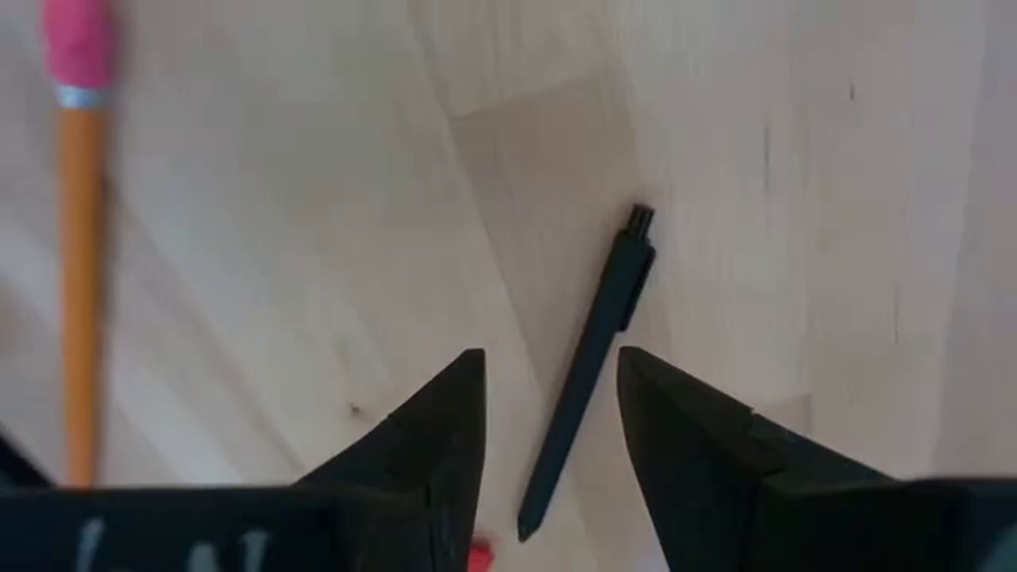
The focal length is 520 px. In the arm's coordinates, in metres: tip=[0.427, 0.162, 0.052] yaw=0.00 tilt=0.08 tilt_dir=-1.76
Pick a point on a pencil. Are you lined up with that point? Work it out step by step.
Pencil: pixel (80, 253)
Spot straight below the gripper: (544, 263)
Error right in the picture ≈ -0.141 m
Error up in the picture ≈ 0.006 m
Picture right, in the arm's axes = (cos(yaw), sin(yaw)) = (cos(0.00), sin(0.00)) = (1.000, 0.000)
Picture up, in the arm's axes = (-sin(yaw), cos(yaw)) = (0.000, 1.000)
Move = error right * picture right + error up * picture up = -0.141 * (1.000, 0.000) + 0.006 * (0.000, 1.000) = (-0.141, 0.006) m
Target = tip + move = (0.427, 0.162) + (-0.141, 0.006) = (0.286, 0.168) m
Distance to move = sqrt((-0.141)^2 + 0.006^2) = 0.141 m
Lined up (within 0.02 m)? 0.141 >= 0.02, so no
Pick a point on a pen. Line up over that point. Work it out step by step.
Pen: pixel (587, 369)
Spot straight below the gripper: (544, 263)
Error right in the picture ≈ 0.016 m
Error up in the picture ≈ -0.038 m
Picture right, in the arm's axes = (cos(yaw), sin(yaw)) = (cos(0.00), sin(0.00)) = (1.000, 0.000)
Picture up, in the arm's axes = (-sin(yaw), cos(yaw)) = (0.000, 1.000)
Move = error right * picture right + error up * picture up = 0.016 * (1.000, 0.000) + (-0.038) * (0.000, 1.000) = (0.016, -0.038) m
Target = tip + move = (0.427, 0.162) + (0.016, -0.038) = (0.443, 0.124) m
Distance to move = sqrt(0.016^2 + (-0.038)^2) = 0.041 m
Lined up to begin with (within 0.02 m)? 0.041 >= 0.02, so no
